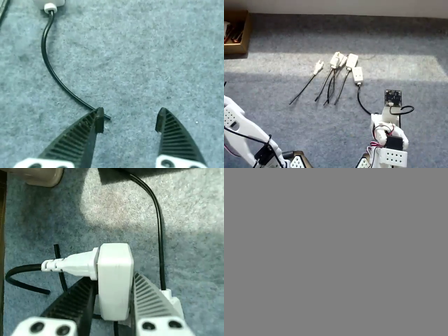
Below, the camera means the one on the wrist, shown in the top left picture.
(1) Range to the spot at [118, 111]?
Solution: About 14.6cm
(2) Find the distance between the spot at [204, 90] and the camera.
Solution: About 15.3cm
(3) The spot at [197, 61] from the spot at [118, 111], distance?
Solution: About 9.2cm
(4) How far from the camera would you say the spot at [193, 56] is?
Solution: About 15.8cm
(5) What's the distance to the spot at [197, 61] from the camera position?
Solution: About 15.8cm
